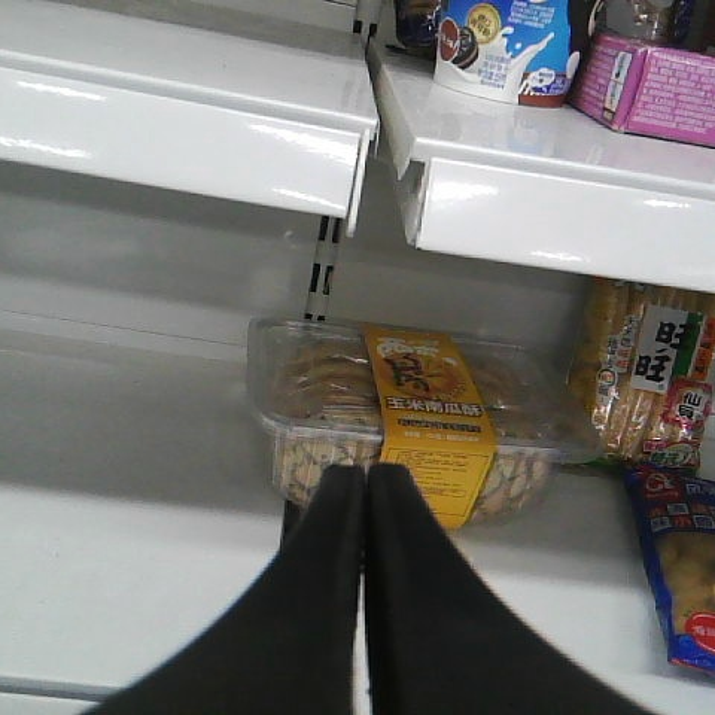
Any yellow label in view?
yes

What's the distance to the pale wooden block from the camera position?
not in this picture

